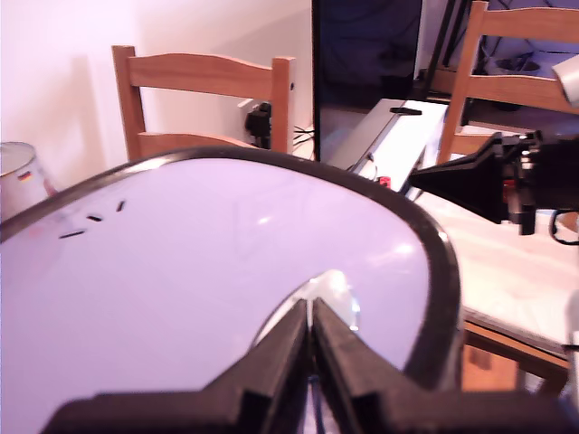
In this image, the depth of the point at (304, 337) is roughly 110 millimeters.
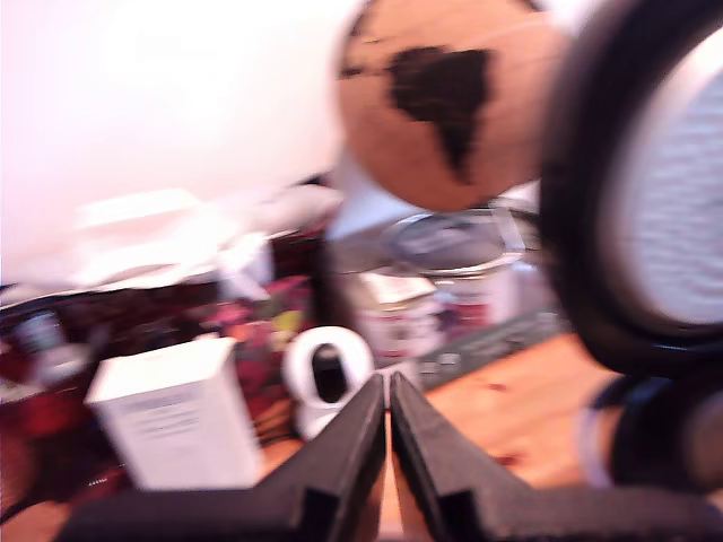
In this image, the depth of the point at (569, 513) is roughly 53 millimeters.
